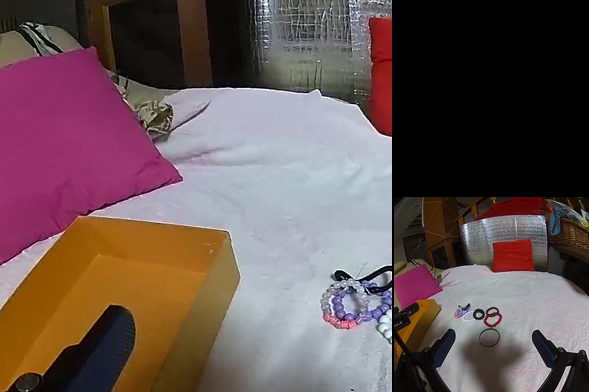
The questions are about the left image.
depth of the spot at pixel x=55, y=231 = 52 centimeters
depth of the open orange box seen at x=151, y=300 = 34 centimeters
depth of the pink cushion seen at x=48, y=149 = 52 centimeters
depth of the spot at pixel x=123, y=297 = 35 centimeters
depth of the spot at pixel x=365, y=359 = 24 centimeters
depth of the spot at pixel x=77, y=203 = 52 centimeters
